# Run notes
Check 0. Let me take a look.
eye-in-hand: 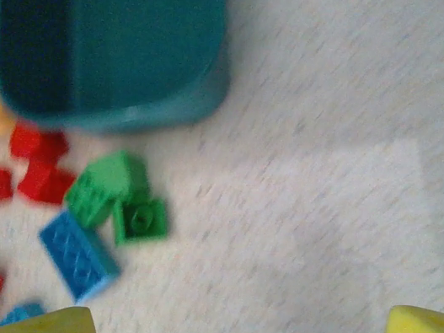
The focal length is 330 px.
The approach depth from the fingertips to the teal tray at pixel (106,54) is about 24 centimeters.
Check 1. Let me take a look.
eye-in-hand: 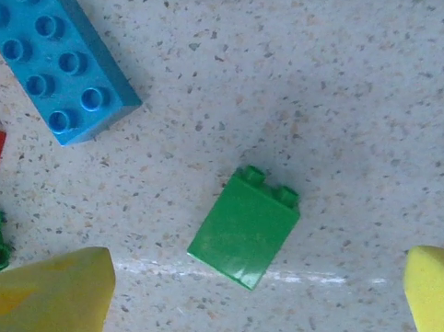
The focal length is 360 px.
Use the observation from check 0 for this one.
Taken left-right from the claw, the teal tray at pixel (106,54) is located 11 centimeters left.
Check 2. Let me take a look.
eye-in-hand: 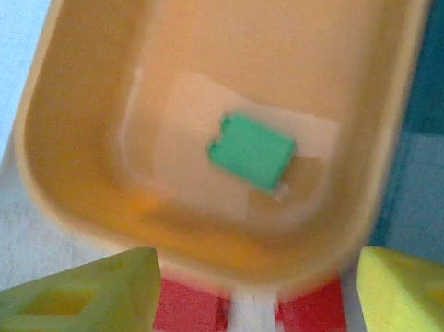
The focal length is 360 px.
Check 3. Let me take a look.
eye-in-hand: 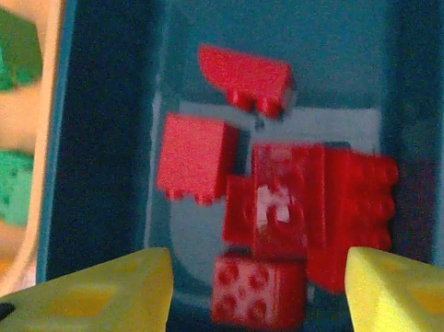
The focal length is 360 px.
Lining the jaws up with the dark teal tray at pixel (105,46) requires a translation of 8 centimeters left and 3 centimeters up.
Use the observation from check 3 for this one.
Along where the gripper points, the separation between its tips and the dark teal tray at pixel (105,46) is 11 centimeters.
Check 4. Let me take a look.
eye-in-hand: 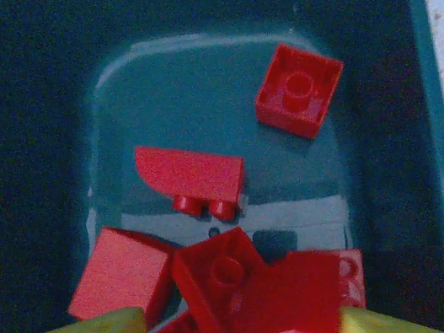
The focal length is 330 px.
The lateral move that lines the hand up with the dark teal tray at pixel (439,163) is 6 centimeters right.
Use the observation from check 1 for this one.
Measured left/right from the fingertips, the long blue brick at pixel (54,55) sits 8 centimeters left.
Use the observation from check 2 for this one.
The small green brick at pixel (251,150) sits 10 centimeters from the gripper's fingertips.
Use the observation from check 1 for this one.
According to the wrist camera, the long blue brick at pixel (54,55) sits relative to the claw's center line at 4 centimeters up.
